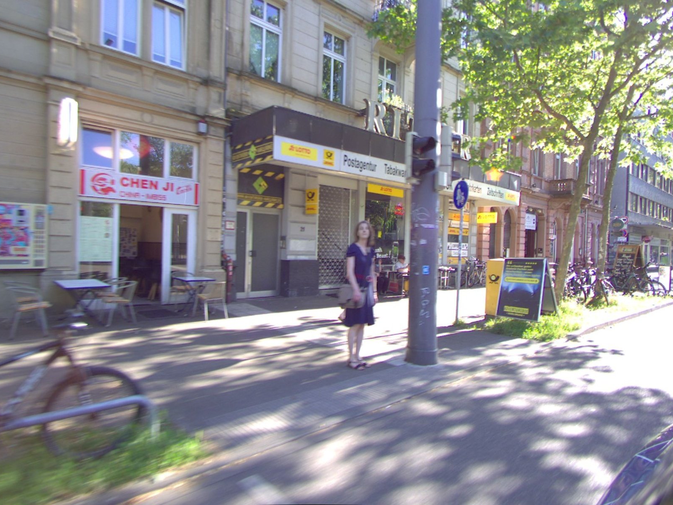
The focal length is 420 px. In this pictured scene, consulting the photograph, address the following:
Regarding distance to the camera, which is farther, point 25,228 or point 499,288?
point 499,288

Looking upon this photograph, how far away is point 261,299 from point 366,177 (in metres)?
4.96

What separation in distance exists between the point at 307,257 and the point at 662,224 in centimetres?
3815

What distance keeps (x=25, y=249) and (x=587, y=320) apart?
1073 cm

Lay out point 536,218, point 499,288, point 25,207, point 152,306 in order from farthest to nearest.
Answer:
point 536,218
point 499,288
point 152,306
point 25,207

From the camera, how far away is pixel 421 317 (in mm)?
9293

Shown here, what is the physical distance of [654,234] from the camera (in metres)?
38.3

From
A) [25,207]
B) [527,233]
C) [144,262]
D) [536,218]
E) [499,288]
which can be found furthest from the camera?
[536,218]

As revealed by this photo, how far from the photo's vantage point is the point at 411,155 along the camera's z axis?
208 inches

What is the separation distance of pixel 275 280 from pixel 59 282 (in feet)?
17.4

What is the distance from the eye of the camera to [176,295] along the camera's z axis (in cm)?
924

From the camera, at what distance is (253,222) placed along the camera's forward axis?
10689 millimetres

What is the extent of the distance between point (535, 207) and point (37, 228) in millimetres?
22280

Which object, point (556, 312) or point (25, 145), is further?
point (556, 312)

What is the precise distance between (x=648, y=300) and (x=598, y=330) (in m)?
5.47

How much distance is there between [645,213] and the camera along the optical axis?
36407mm

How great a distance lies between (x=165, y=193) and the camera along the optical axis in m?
8.84

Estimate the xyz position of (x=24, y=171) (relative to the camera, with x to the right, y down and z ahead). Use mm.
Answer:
(-5564, -1381, 7127)

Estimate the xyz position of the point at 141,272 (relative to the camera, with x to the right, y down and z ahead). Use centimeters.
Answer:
(-520, 50, 1085)

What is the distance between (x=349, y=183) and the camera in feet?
41.8

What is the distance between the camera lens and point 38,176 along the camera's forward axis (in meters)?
7.28

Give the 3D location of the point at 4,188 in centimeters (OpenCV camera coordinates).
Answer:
(-578, -108, 695)

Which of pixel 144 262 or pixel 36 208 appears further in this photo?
pixel 144 262
